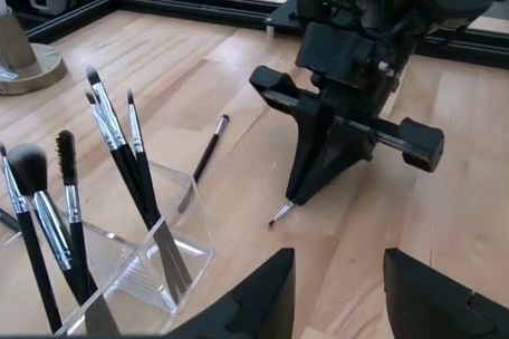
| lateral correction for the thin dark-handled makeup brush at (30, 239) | left |
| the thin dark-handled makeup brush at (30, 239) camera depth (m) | 0.195 |
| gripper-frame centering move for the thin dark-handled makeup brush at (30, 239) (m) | left by 0.161 and down by 0.029 |
